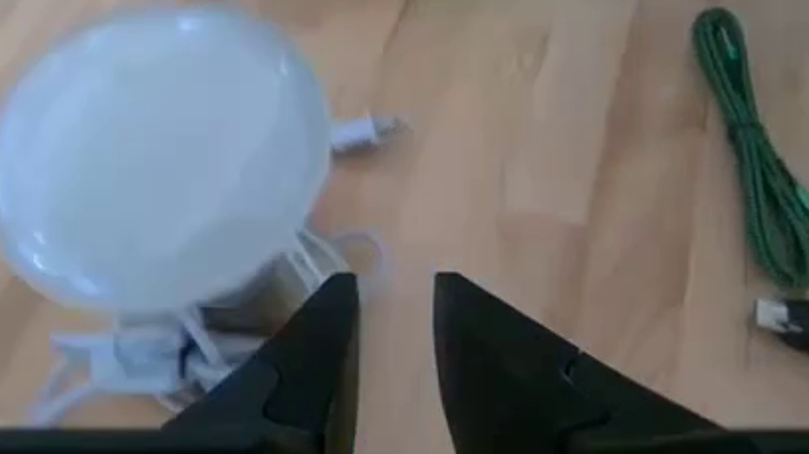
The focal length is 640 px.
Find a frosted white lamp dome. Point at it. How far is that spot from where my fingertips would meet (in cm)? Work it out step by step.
Where the fingertips would meet: at (399, 306), depth ≈ 11.0 cm
Frosted white lamp dome: at (159, 159), depth ≈ 15.6 cm
Ahead = object depth - fingertip depth = 15.6 - 11.0 = 4.6 cm
Right of the fingertips ≈ -5.4 cm
Down from the fingertips ≈ -2.7 cm
Straight-line distance = √(ahead² + right² + down²) = √(4.6² + (-5.4)² + (-2.7)²) = 7.6 cm
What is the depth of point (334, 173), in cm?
34.9
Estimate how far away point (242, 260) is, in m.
0.152
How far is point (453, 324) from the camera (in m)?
0.091
